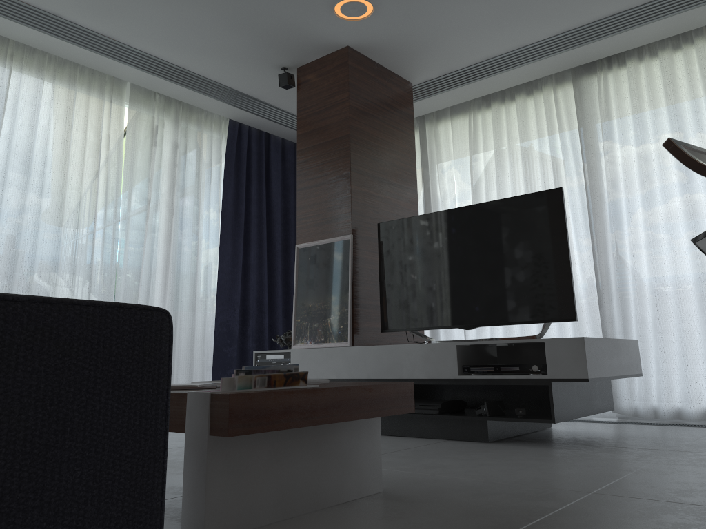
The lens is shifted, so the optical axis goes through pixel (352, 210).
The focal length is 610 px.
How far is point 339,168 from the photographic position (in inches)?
161

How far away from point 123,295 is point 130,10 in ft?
6.61

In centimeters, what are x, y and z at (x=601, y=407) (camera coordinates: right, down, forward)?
(136, 108, 333)

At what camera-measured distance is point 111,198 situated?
4502 mm

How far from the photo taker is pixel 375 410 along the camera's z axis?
6.25 feet

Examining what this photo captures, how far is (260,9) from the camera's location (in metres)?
3.78

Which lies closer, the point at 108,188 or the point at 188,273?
the point at 108,188

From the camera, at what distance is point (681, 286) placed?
3967 mm

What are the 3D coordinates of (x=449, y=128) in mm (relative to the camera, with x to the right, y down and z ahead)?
(859, -726, 5400)

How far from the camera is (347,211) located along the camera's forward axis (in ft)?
13.0

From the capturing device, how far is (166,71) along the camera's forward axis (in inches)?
179

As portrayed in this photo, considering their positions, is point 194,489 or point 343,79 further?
point 343,79

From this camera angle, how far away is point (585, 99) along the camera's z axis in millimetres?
4605

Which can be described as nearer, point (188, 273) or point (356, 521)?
point (356, 521)

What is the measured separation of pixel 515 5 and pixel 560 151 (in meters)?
1.37

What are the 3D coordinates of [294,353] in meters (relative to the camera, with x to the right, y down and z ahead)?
(-0.38, 0.94, 3.97)

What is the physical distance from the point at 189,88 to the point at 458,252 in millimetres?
2592

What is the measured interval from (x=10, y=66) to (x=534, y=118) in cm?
385

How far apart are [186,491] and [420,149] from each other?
4.32 meters

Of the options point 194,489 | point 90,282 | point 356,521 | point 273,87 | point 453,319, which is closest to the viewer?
point 194,489

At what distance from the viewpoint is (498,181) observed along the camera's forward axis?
194 inches

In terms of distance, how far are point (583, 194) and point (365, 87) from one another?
5.91 ft

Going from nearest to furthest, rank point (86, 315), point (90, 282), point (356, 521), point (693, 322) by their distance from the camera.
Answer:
point (86, 315) → point (356, 521) → point (693, 322) → point (90, 282)
